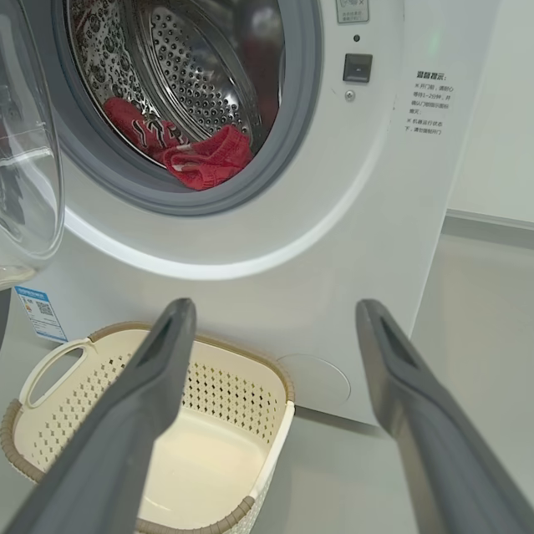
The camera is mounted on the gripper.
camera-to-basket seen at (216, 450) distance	53.5 centimeters
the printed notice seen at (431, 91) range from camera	30.0 centimeters
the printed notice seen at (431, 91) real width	3.1 centimeters
